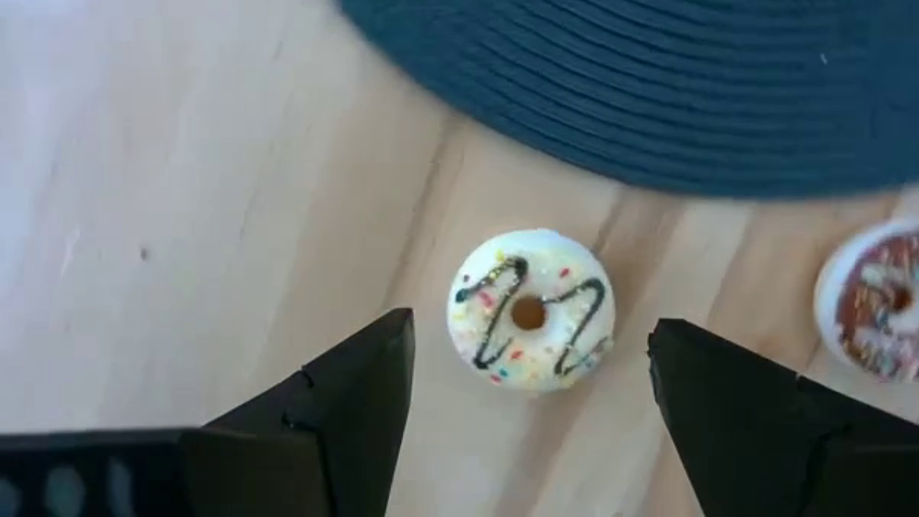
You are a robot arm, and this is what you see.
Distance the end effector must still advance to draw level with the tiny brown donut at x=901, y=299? around 1.5 in
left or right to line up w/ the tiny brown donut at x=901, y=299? right
